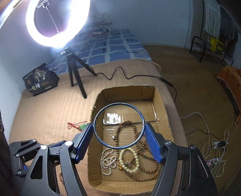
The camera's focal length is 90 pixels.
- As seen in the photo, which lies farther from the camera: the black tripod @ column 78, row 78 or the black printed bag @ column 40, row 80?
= black printed bag
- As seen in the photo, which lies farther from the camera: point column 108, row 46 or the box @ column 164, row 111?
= point column 108, row 46
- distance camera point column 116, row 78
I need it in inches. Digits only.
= 15.1
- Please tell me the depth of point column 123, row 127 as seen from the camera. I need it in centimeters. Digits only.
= 24.8
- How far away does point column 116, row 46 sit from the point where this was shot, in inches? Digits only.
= 25.6
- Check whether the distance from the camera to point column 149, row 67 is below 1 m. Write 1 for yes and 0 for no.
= 1
